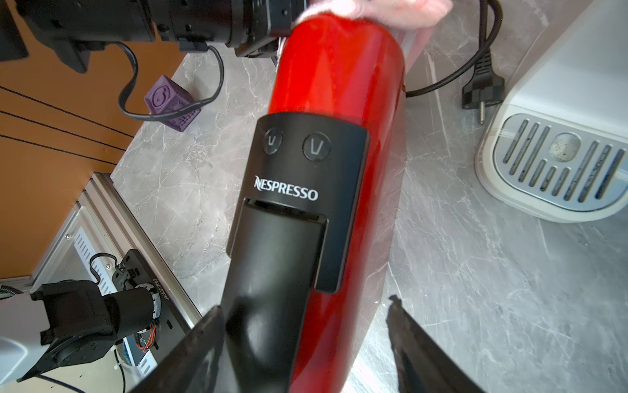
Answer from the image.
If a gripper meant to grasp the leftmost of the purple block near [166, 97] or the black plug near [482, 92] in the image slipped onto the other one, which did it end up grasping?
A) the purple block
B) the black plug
B) the black plug
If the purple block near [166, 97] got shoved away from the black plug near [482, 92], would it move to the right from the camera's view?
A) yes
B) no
B) no
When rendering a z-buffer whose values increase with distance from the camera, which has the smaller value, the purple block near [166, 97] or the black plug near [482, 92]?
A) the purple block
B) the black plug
B) the black plug
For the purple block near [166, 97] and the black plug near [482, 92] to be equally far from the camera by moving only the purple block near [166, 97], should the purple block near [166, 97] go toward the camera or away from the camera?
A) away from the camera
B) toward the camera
B) toward the camera
